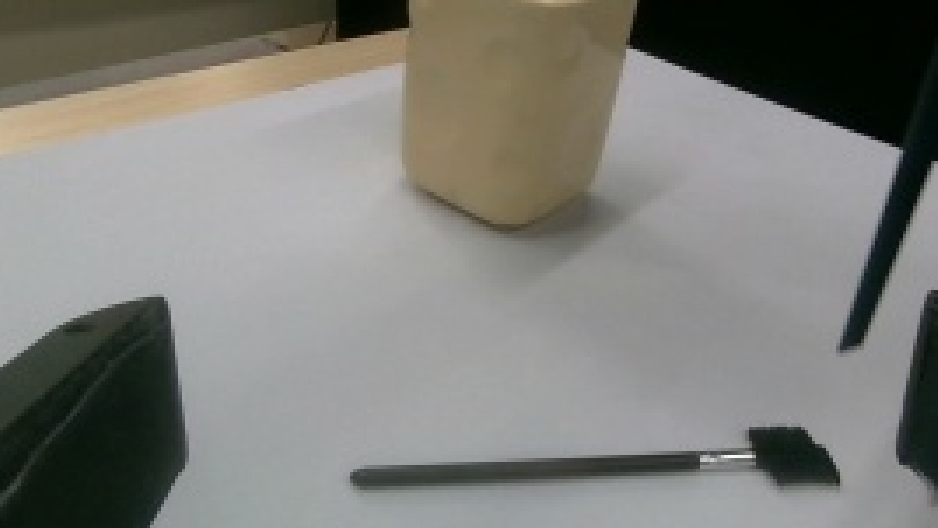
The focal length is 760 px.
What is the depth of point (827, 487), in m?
0.25
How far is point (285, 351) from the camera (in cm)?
27.7
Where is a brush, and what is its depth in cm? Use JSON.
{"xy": [782, 452], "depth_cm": 25.8}
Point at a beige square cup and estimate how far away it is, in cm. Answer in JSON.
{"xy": [519, 8], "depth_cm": 29.8}
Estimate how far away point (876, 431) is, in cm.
27.6
